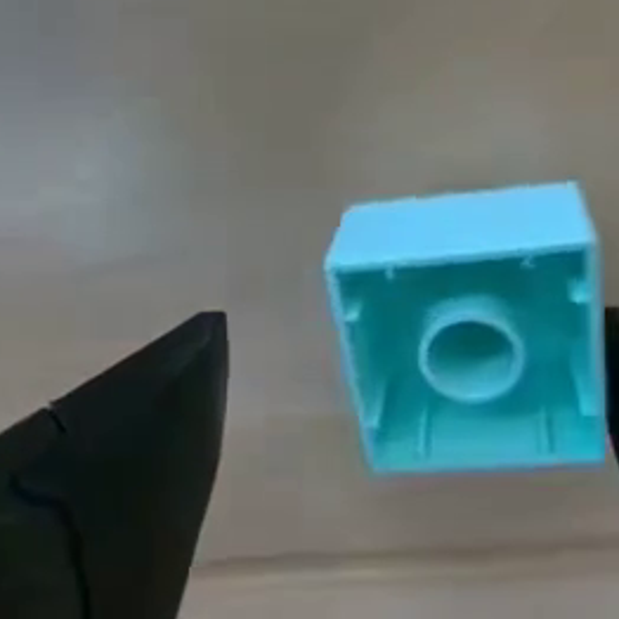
Am I right that the small pale teal block at pixel <464, 272> is wider than 10mm? Reply YES or NO.
YES
distance from camera to the small pale teal block at pixel <464, 272> (mm)? Roughly is fine.
~94mm
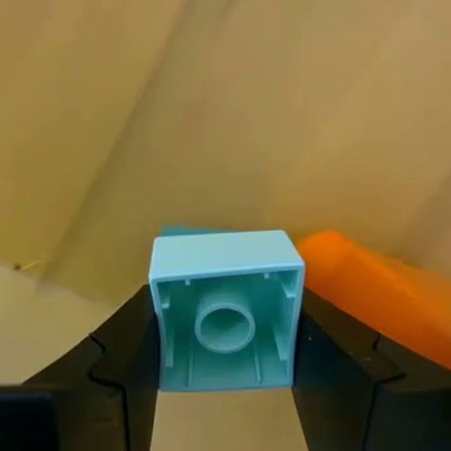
Am I right that the small light blue block at pixel <222, 287> is wider than 14mm? Reply YES or NO.
YES
distance from camera to the orange block at pixel <347, 277> (mm)? Roughly is fine.
~130mm
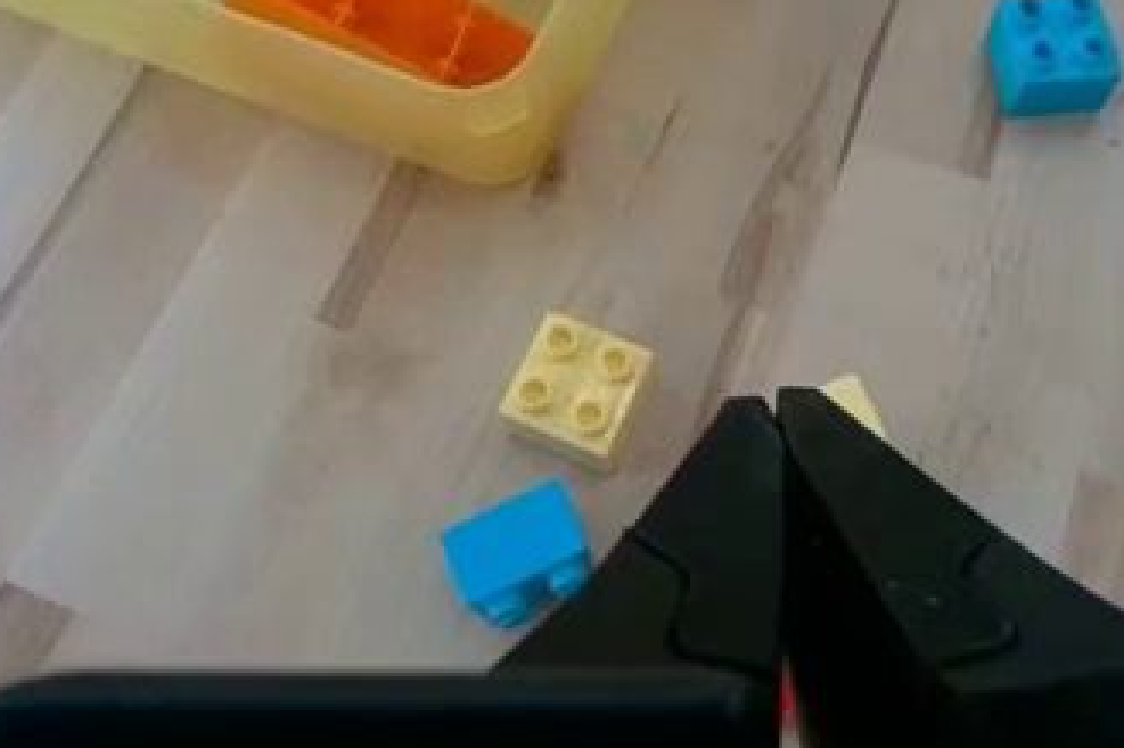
Am I right that the small yellow block at pixel <575, 391> is wider than 14mm? Reply YES or NO.
YES
distance from camera to the blue block at pixel <514, 551> (mm)? Roughly is fine.
~264mm
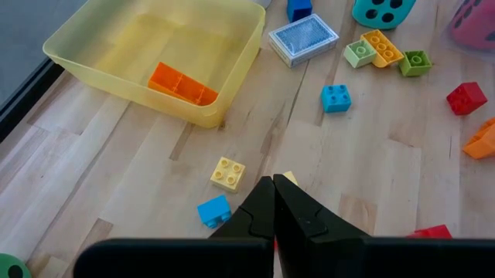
distance from camera to the blue block at pixel <213, 211> (mm)? Roughly is fine.
~264mm
